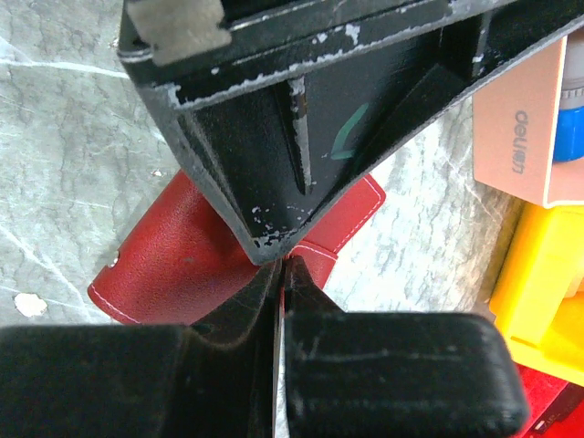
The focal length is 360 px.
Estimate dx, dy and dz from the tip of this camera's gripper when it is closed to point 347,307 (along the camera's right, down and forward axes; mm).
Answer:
(31, 35, 55)

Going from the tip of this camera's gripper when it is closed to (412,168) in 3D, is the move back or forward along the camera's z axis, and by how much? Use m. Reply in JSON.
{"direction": "forward", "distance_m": 0.032}

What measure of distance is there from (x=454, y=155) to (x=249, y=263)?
123 mm

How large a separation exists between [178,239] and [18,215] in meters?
0.053

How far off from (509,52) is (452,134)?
0.116 meters

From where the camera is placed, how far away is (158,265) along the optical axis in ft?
0.423

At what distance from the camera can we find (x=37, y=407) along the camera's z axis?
0.029m

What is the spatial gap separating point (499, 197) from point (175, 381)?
0.764 feet

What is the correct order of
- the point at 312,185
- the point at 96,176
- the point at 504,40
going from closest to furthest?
the point at 504,40
the point at 312,185
the point at 96,176

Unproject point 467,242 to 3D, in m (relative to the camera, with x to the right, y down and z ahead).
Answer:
(0.106, 0.016, 0.225)

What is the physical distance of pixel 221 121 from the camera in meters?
0.079

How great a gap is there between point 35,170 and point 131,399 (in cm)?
11.8

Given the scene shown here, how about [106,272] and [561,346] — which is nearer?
[106,272]

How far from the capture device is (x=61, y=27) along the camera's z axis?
0.345 feet

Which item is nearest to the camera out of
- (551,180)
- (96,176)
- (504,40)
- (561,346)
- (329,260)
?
(504,40)

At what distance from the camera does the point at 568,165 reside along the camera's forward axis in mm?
190

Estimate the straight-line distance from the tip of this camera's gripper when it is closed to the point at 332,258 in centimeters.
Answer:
2.2

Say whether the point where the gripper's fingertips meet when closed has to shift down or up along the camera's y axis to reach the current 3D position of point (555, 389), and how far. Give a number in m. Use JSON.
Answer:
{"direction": "down", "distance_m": 0.116}

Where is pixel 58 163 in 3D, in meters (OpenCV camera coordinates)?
(-0.080, -0.018, 0.119)

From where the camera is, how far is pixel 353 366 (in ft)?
0.102

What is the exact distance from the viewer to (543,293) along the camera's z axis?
21.0 cm

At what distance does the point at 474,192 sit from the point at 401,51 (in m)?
0.154

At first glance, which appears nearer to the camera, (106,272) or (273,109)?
(273,109)

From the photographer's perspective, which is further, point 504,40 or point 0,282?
point 0,282

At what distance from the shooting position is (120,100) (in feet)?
0.390

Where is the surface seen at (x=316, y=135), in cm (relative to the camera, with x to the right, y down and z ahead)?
(0.4, -2.0, 9.0)

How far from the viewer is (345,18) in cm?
5.5
